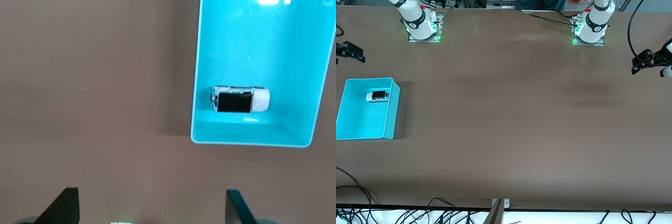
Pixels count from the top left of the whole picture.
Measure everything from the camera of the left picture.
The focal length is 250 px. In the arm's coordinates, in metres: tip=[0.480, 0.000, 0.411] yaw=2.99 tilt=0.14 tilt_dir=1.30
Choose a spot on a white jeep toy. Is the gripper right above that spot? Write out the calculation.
White jeep toy: at (240, 100)
Going straight down, the gripper lands at: (167, 83)
Gap right in the picture ≈ 0.152 m
Gap up in the picture ≈ -0.028 m
Picture right, in the arm's axes = (cos(yaw), sin(yaw)) = (cos(2.99), sin(2.99)) = (-0.989, 0.151)
Picture up, in the arm's axes = (-sin(yaw), cos(yaw)) = (-0.151, -0.989)
Move = gap right · picture right + gap up · picture up = 0.152 · (-0.989, 0.151) + (-0.028) · (-0.151, -0.989) = (-0.146, 0.051) m
Goal = tip + move = (0.480, 0.000) + (-0.146, 0.051) = (0.334, 0.051) m
Length of the move = √((-0.146)² + 0.051²) = 0.155 m
Lined up (within 0.02 m)? 0.155 ≥ 0.02, so no
